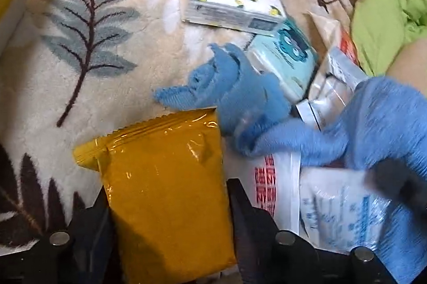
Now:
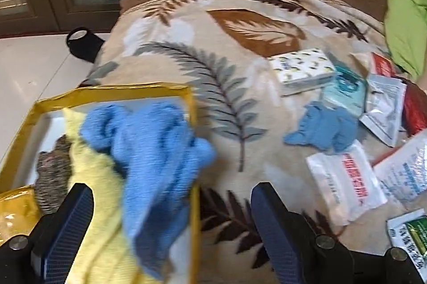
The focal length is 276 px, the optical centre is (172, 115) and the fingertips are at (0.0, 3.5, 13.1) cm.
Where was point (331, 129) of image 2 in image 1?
[246, 104]
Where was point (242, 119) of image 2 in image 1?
[101, 35]
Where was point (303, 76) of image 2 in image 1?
[231, 3]
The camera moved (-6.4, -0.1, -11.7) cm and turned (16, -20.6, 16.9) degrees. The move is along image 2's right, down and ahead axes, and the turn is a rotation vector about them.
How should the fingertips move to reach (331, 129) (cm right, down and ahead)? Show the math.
Match in image 1: (246, 104)
Lens distortion: too large to triangulate
Depth ≈ 22.9 cm
Right of the camera ≈ 15.0 cm
Down from the camera ≈ 1.4 cm
From the fingertips = (right, down, depth) - fingertips = (15.0, 1.4, 22.9) - (0.0, 3.5, 13.1) = (15.0, -2.1, 9.8) cm
Would the fingertips close on that exact spot? no
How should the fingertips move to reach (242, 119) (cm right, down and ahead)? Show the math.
Match in image 1: (101, 35)
Lens distortion: too large to triangulate
Depth ≈ 28.8 cm
Right of the camera ≈ 7.5 cm
Down from the camera ≈ 0.5 cm
From the fingertips = (right, down, depth) - fingertips = (7.5, 0.5, 28.8) - (0.0, 3.5, 13.1) = (7.5, -3.0, 15.7) cm
Would the fingertips close on that exact spot? no
